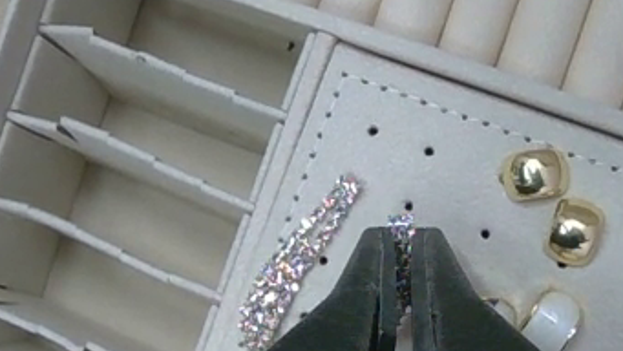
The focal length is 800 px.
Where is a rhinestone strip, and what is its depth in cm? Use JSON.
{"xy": [276, 284], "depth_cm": 16.0}
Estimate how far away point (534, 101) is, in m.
0.157
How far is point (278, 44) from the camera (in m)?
0.180
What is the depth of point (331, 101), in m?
0.163
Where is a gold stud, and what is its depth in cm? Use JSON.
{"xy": [578, 216], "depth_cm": 15.4}
